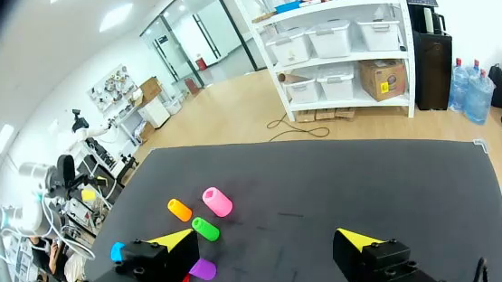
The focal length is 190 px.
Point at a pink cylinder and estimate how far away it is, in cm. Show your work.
Location: (213, 196)
Edge pixels: (206, 190), (229, 213)
Span in the image = sqrt((229 - 206)^2 + (213 - 190)^2) = 33 px
Physical span ≈ 6.4 cm
Distance = focal length * physical span / span in the image = 190 * 6.4 / 33 = 36.8 cm
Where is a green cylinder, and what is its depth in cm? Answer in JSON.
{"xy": [206, 230], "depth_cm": 31.6}
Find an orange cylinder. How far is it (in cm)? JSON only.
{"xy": [176, 207], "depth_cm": 37.1}
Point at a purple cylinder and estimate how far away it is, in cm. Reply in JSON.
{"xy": [204, 268], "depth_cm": 26.3}
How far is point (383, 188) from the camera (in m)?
0.274
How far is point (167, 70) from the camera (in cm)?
386.0
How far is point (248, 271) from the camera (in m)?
0.271
